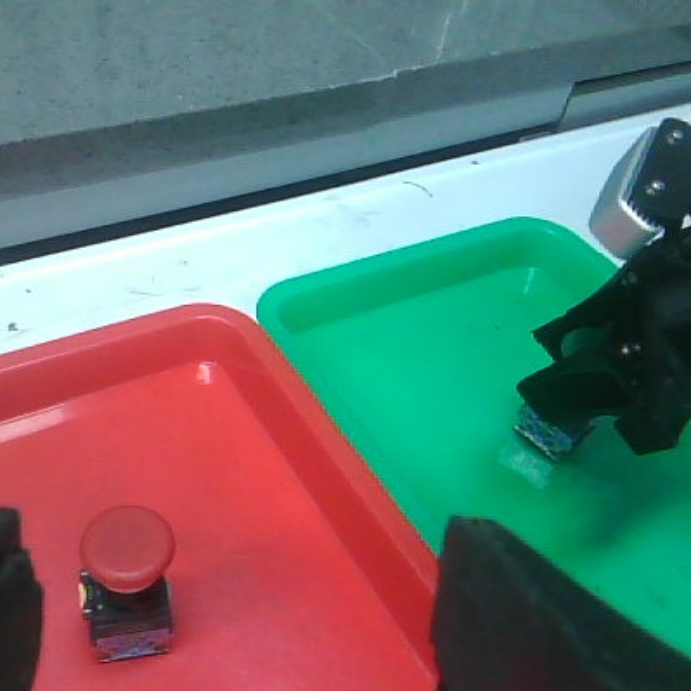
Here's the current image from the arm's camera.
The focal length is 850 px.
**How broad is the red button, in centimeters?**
Roughly 3.7 cm.

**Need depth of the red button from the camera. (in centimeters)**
Roughly 34.1 cm.

